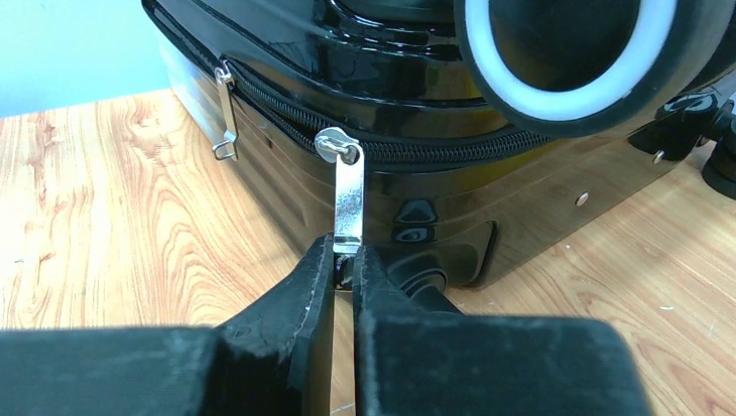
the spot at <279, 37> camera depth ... 162 millimeters
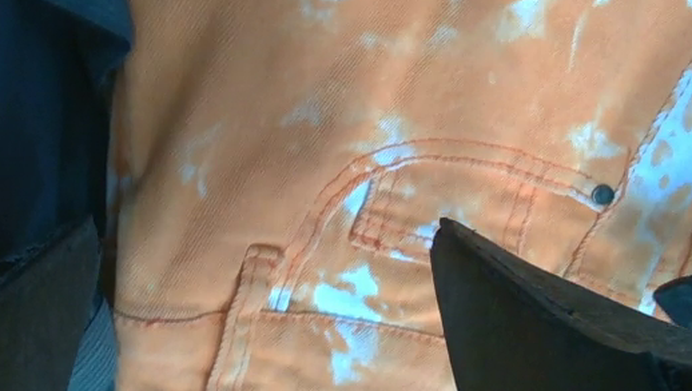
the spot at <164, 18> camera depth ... 135 millimeters
